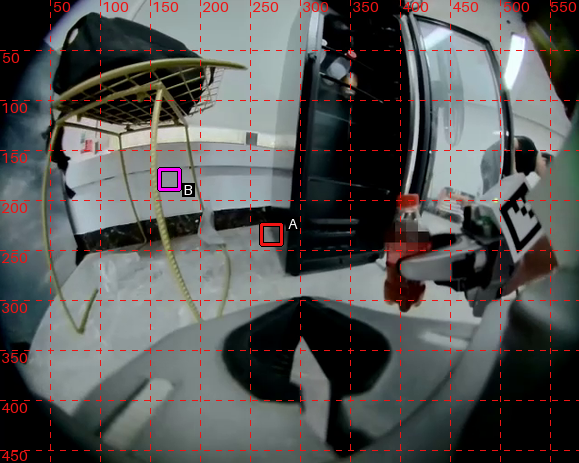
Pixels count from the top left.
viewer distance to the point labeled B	0.452 m
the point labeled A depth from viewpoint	0.654 m
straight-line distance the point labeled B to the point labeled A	0.512 m
